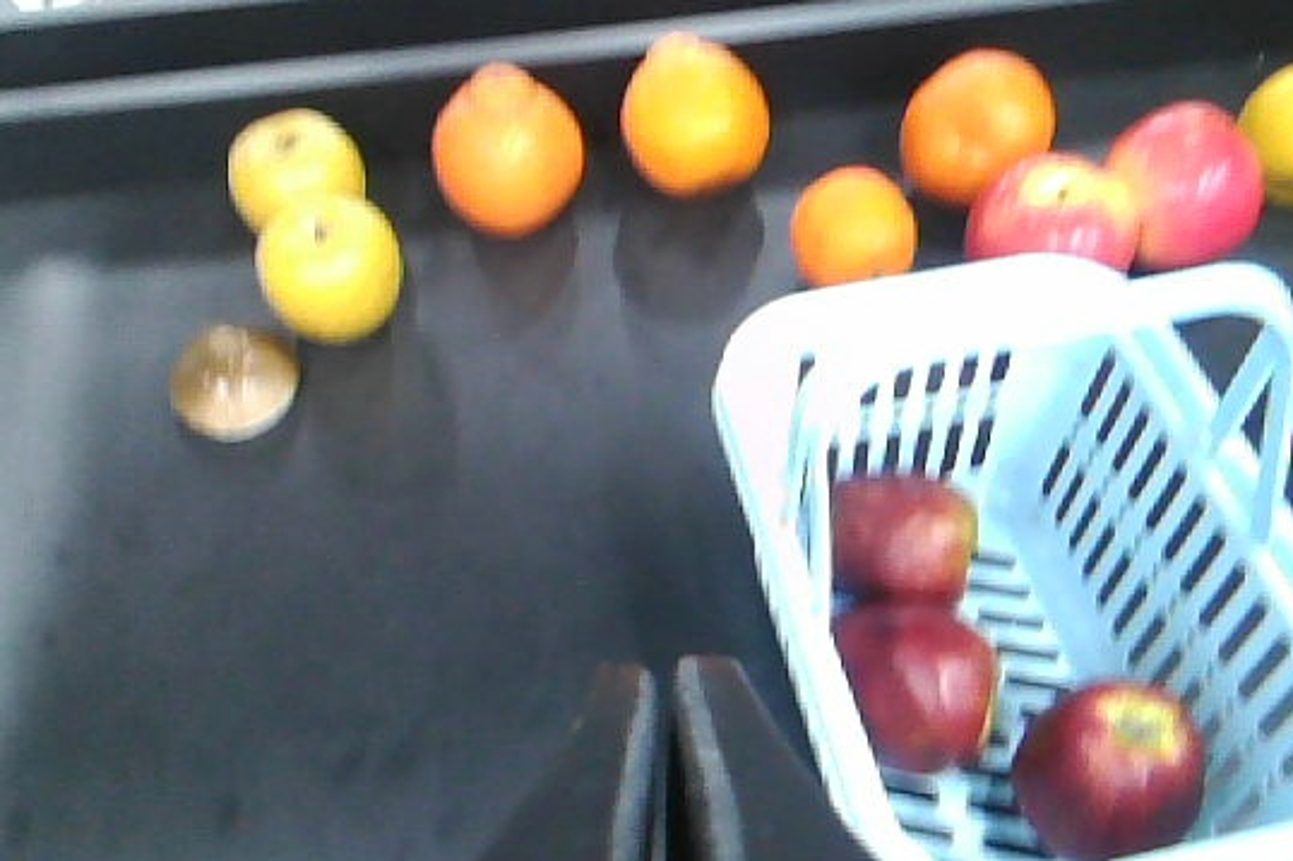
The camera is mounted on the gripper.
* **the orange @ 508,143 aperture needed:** 9.6 centimeters
